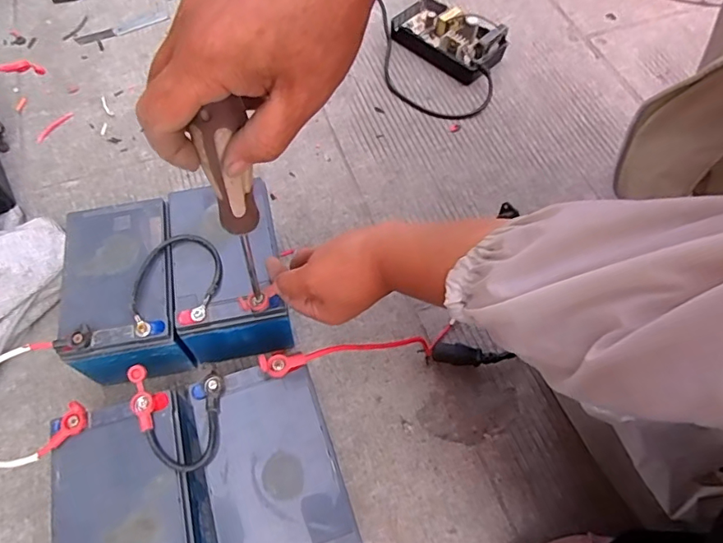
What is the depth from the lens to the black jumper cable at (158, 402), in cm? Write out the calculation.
Opposite edges: (129, 368), (207, 465)
True span parallel to the image plane ≈ 9.8 cm
Apparent span = √((207 − 129)² + (465 − 368)²) = 124 px
Focal length ≈ 500 px
Depth = focal length × true span / apparent span = 500 × 9.8 / 124 = 39.5 cm
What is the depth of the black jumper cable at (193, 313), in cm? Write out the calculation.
Opposite edges: (186, 234), (186, 323)
True span parallel to the image plane ≈ 8.2 cm
Apparent span = 323 − 234 = 89 px
Depth = focal length × true span / apparent span = 500 × 8.2 / 89 = 46.1 cm
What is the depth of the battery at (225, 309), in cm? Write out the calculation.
Opposite edges: (205, 186), (236, 358)
True span parallel to the image plane ≈ 17.6 cm
Apparent span = √((236 − 205)² + (358 − 186)²) = 175 px
Depth = focal length × true span / apparent span = 500 × 17.6 / 175 = 50.3 cm
